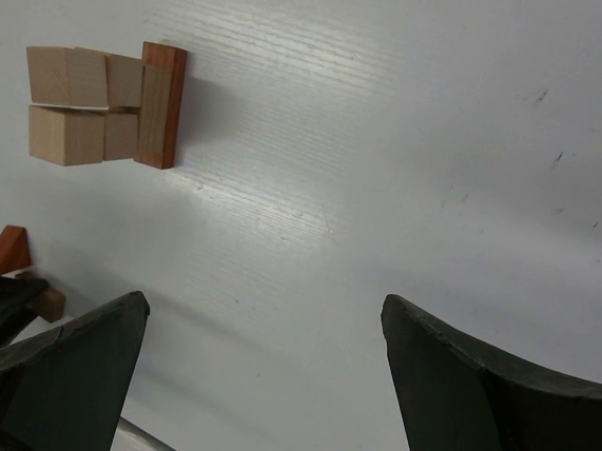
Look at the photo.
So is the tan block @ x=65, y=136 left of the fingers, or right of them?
Left, judging by the image.
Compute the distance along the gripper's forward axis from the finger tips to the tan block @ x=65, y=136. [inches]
That'd be 4.6 inches.
